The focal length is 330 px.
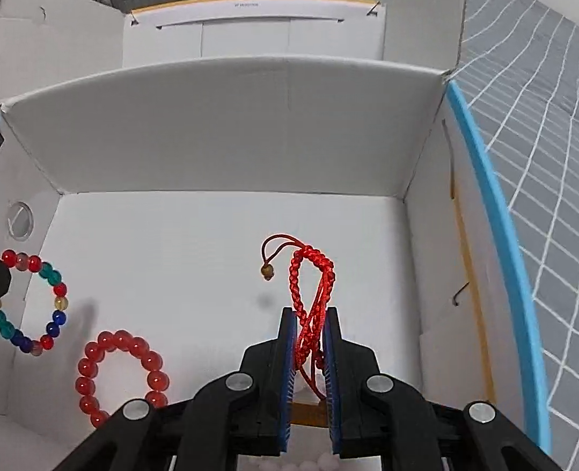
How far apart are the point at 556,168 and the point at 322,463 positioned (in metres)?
0.40

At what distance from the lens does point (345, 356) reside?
8.8 cm

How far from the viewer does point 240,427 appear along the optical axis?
0.214ft

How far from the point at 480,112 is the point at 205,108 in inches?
13.38

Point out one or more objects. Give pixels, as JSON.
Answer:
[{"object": "red bead bracelet", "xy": [120, 379]}, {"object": "red braided cord bracelet", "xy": [311, 291]}]

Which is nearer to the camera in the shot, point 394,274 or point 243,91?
point 243,91

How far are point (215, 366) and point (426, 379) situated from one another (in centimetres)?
13.4

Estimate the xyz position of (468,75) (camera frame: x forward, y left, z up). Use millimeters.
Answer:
(406, -268, 244)

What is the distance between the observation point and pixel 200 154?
0.23 m

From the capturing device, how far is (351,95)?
17.9 cm

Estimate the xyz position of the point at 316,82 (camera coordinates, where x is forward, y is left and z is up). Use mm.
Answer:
(174, -14, 87)

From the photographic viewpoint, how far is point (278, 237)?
0.24m

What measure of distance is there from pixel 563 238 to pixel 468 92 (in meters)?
0.24

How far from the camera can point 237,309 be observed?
21.5cm

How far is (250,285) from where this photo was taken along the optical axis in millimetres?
224

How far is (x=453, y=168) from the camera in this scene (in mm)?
155

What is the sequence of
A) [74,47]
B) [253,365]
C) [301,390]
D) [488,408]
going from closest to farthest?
1. [488,408]
2. [253,365]
3. [301,390]
4. [74,47]

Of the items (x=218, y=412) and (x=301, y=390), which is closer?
(x=218, y=412)
